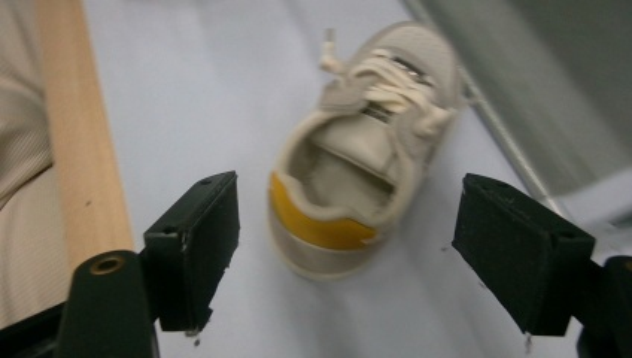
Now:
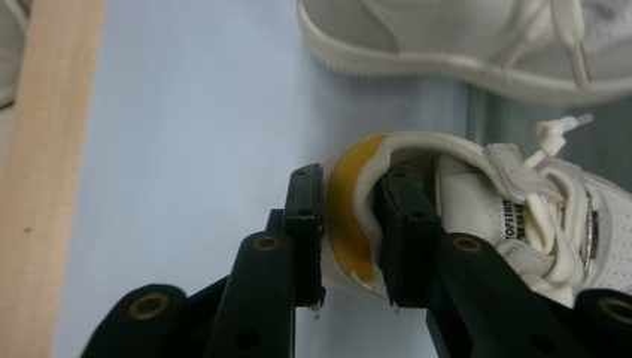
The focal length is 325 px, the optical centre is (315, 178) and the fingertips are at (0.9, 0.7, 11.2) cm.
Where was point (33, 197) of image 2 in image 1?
[84, 178]
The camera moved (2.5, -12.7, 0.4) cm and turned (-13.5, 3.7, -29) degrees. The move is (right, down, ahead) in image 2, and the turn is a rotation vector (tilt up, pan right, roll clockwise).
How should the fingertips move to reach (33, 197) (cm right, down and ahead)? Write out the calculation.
Match in image 1: (84, 178)
Lens distortion: small
With the camera's turn undone = (84, 178) rotated by (13.5, -3.7, 29) degrees = (86, -33)
Shift in y = -33 - 197 = -230 px
Pixels from centre = -33 - 178 = -211 px
Depth = (focal length * move down - pixels from centre * move ahead) / shift = (325 * (-12.7) - (-211) * 0.4) / (-230) = (-4127.5 - (-84.4)) / (-230) = -4043.1 / (-230) = 17.6 cm
Right of the camera = (x - centre x) * depth / focal length = (33 - 315) * 17.6 / 325 = -15.3 cm
Down from the camera = (y - centre y) * depth / focal length = (197 - 178) * 17.6 / 325 = 1.0 cm
Offset = (right, down, depth) - fingertips = (-15.3, 1.0, 17.6) - (0.9, 0.7, 11.2) = (-16.2, 0.3, 6.4) cm
Would closing now pinch that exact spot? no
